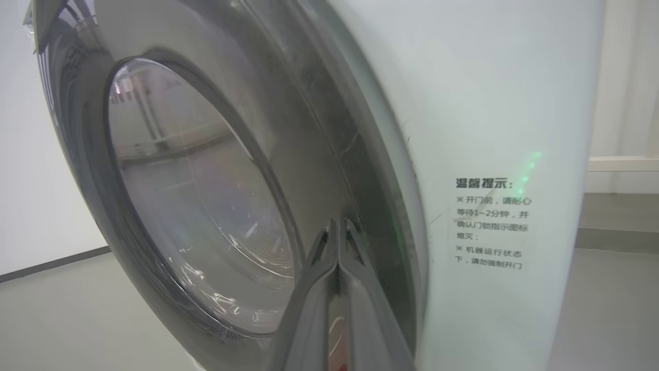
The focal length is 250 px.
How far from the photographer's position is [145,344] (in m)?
0.755

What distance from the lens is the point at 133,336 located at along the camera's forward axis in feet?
2.518
